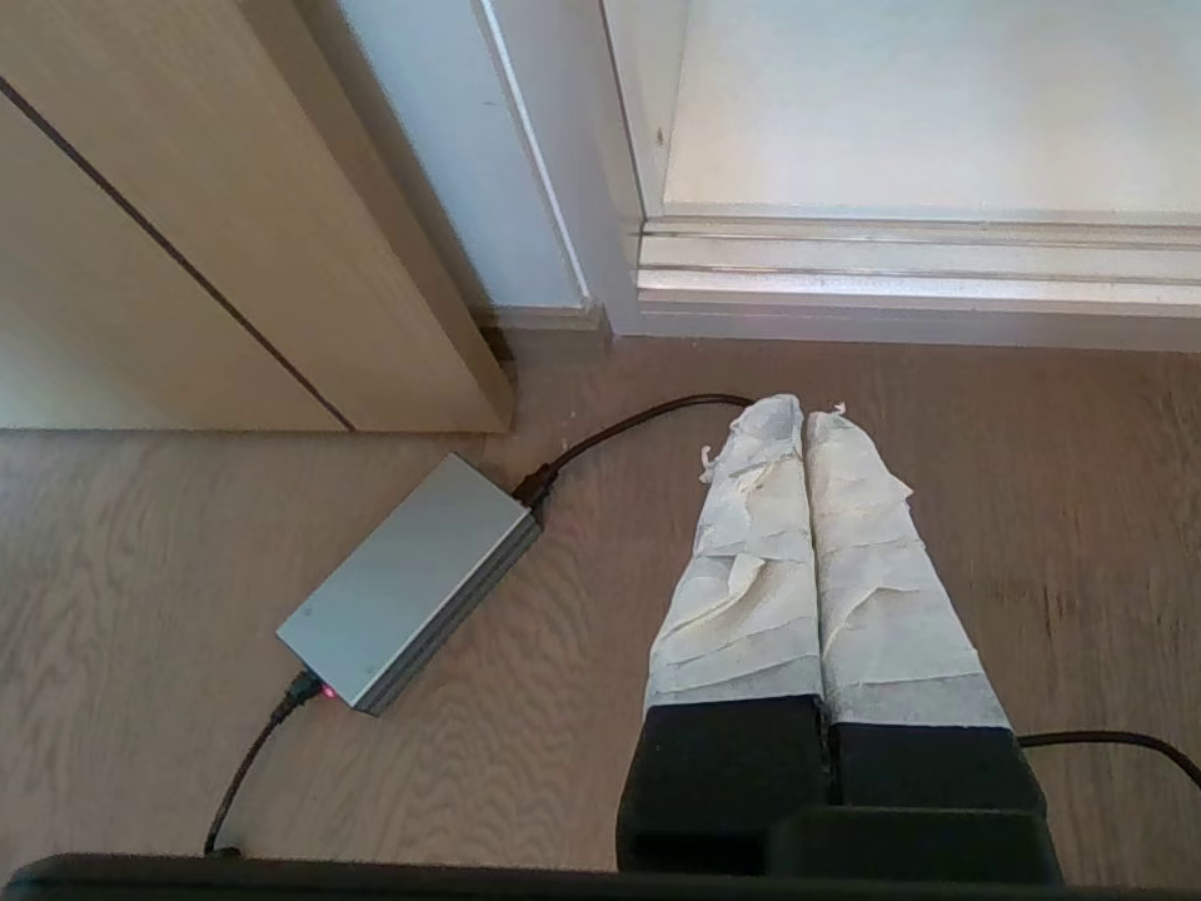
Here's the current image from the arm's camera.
the small grey box actual length (millimeters): 207
the small grey box aperture needed (millimeters): 108
